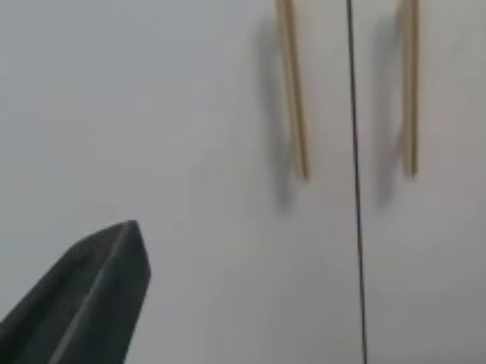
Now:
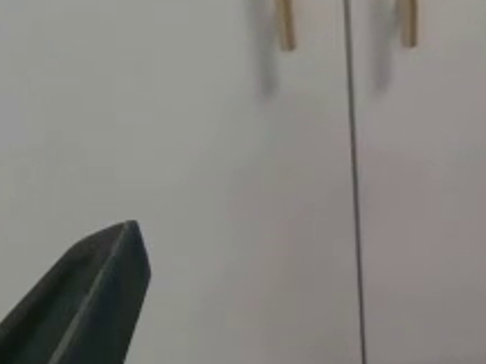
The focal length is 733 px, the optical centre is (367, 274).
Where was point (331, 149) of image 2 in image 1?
[340, 251]
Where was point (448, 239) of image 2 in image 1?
[446, 324]
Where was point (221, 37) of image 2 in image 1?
[242, 162]
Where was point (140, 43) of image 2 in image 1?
[170, 167]
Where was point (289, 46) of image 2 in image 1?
[304, 175]
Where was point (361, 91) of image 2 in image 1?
[367, 204]
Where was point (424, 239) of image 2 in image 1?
[423, 324]
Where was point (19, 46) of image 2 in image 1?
[62, 169]
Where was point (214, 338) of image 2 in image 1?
out of view
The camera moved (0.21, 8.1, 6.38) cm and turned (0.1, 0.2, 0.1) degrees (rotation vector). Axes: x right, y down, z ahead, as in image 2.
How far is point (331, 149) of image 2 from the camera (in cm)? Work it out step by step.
Same point in image 1: (340, 251)
Lens distortion: small
With the camera's turn undone = (340, 251) rotated by (-0.1, -0.2, -0.1) degrees = (337, 252)
Shift in y = 252 - 149 = 103 px
Pixels from centre = 252 - 274 = -22 px
Depth = (focal length * move down - pixels from centre * move ahead) / shift = (733 * 8.1 - (-22) * 6.38) / 103 = (5937.3 - (-140.36)) / 103 = 6077.66 / 103 = 59.0 cm
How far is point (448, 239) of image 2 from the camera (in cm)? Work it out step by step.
Same point in image 1: (446, 324)
Lens distortion: small
With the camera's turn undone = (446, 324) rotated by (-0.1, -0.2, -0.1) degrees = (444, 325)
Shift in y = 325 - 239 = 86 px
Pixels from centre = 325 - 274 = 51 px
Depth = (focal length * move down - pixels from centre * move ahead) / shift = (733 * 8.1 - 51 * 6.38) / 86 = (5937.3 - 325.38) / 86 = 5611.92 / 86 = 65.3 cm
